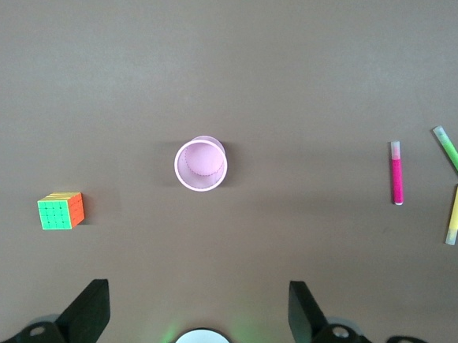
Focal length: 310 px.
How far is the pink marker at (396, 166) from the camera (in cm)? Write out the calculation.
Physical span ≈ 12.9 cm
Edge pixels: (395, 141), (398, 204)
Span in pixels = √((398 - 395)² + (204 - 141)²) = 63 px
Depth = focal length · physical span / span in pixels = 310 · 12.9 / 63 = 63.5 cm
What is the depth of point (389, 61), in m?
0.56
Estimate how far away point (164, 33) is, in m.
0.56
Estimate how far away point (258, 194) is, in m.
0.63
